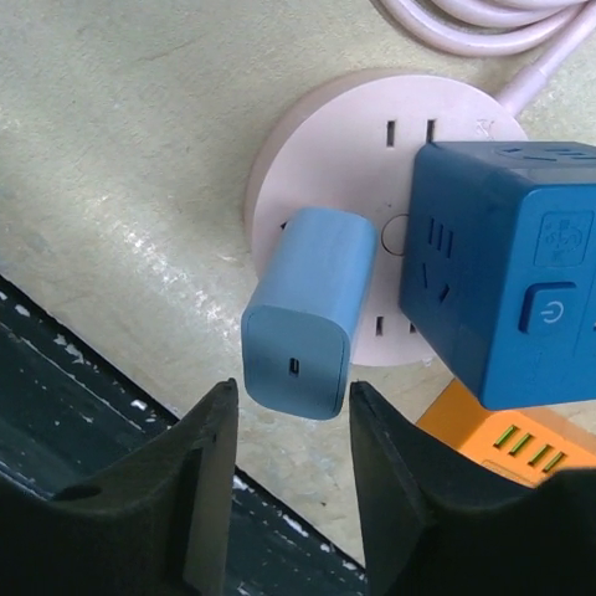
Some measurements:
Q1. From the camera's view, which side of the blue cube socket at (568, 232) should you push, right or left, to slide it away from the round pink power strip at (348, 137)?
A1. left

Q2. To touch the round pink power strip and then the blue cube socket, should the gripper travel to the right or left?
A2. right

